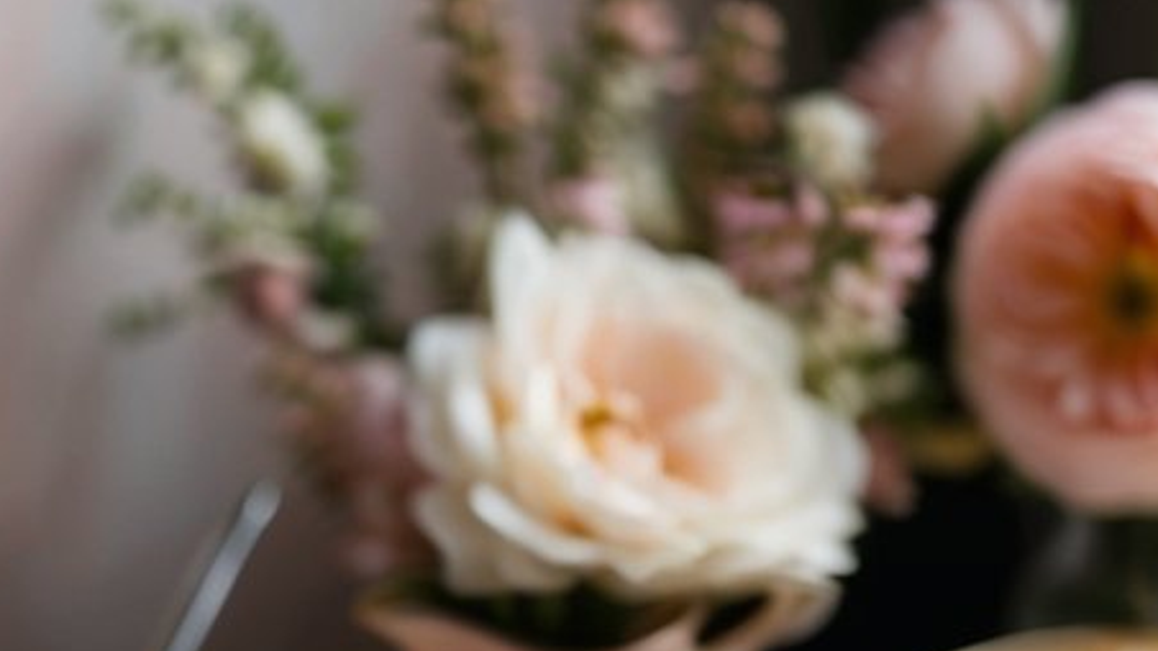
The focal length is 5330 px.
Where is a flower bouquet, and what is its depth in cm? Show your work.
Pixel: (567, 303)
Opposite edges: (106, 11), (897, 477)
Apparent size = sqrt((897 - 106)^2 + (477 - 11)^2) = 918 px
Actual size ≈ 23.9 cm
Distance = focal length * actual size / apparent size = 5330 * 23.9 / 918 = 138.8 cm
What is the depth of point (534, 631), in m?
1.392
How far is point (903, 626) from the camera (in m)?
1.584
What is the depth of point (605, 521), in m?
1.328
